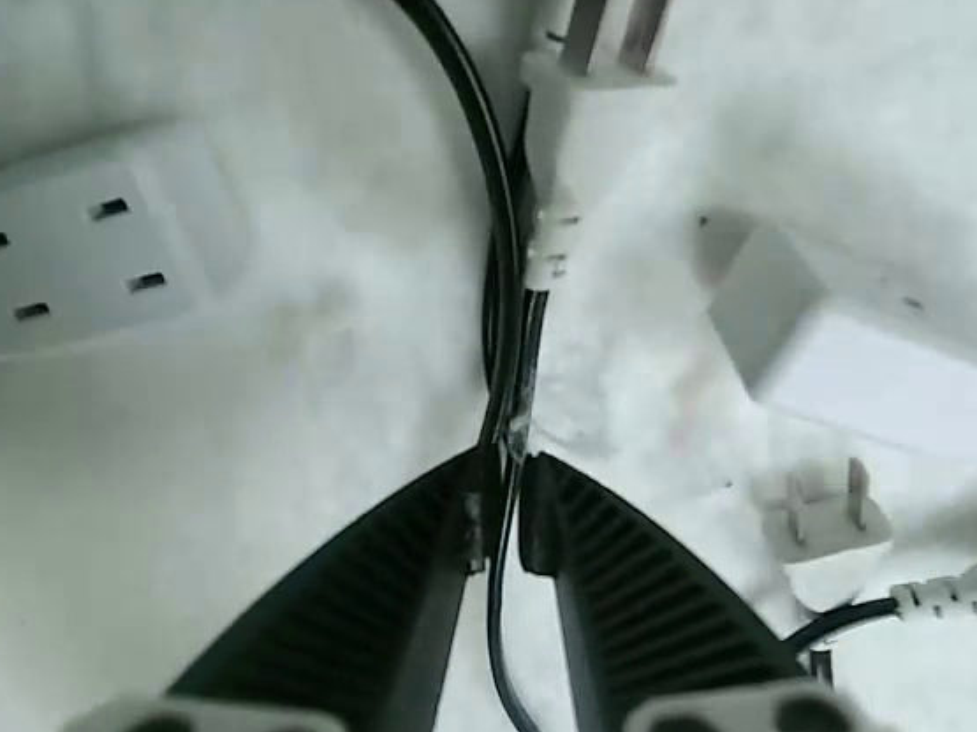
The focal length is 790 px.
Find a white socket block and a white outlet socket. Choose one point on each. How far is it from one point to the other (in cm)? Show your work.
White socket block: pixel (859, 361), depth ≈ 11.8 cm
White outlet socket: pixel (94, 241), depth ≈ 12.5 cm
Gap across the image ≈ 11.9 cm
Depth gap = 12.5 − 11.8 = 0.7 cm
Total distance = √(gap across the image² + depth gap²) = √(11.9² + 0.7²) = 11.9 cm
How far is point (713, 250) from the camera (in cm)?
14.3
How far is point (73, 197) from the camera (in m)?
0.122
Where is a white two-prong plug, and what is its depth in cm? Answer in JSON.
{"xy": [599, 30], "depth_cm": 11.6}
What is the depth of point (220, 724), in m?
0.073
